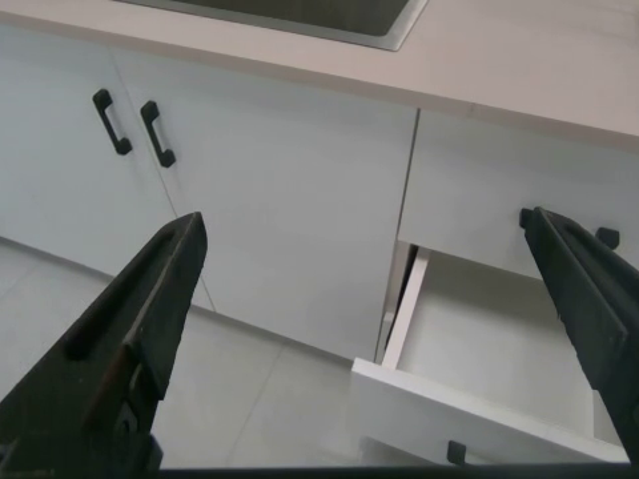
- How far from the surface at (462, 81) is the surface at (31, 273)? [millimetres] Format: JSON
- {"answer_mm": 1175}
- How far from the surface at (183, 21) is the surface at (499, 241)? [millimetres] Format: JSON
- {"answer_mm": 440}
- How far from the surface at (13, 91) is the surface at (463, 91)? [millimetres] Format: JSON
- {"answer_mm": 629}
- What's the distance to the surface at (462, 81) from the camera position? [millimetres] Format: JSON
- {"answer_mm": 400}
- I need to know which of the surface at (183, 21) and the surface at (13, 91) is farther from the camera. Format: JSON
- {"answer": "surface at (13, 91)"}
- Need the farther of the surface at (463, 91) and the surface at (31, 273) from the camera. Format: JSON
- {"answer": "surface at (31, 273)"}
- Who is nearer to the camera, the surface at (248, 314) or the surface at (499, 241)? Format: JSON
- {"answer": "surface at (499, 241)"}
